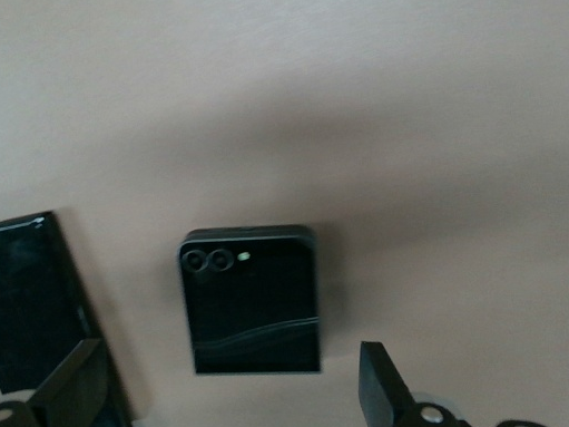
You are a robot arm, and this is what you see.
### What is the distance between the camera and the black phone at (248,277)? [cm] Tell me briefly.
The distance from the camera to the black phone at (248,277) is 22.1 centimeters.

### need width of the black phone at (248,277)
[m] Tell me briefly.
Edge to edge, the black phone at (248,277) spans 0.069 meters.

